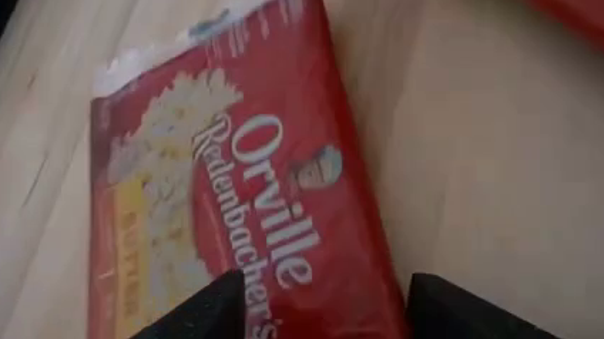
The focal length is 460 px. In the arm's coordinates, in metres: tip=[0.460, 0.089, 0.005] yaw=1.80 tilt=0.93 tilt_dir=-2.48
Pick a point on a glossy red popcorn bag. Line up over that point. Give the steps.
Glossy red popcorn bag: at (230, 177)
Where the gripper would land: (334, 295)
Gap right in the picture ≈ -0.028 m
Gap up in the picture ≈ 0.037 m
Picture right, in the arm's axes = (cos(yaw), sin(yaw)) = (cos(1.80), sin(1.80)) = (-0.227, 0.974)
Picture up, in the arm's axes = (-sin(yaw), cos(yaw)) = (-0.974, -0.227)
Move = gap right × picture right + gap up × picture up = -0.028 × (-0.227, 0.974) + 0.037 × (-0.974, -0.227) = (-0.030, -0.036) m
Target = tip + move = (0.460, 0.089) + (-0.030, -0.036) = (0.430, 0.053) m
Distance to move = √((-0.030)² + (-0.036)²) = 0.047 m
Lined up to begin with (within 0.02 m)? 0.047 ≥ 0.02, so no
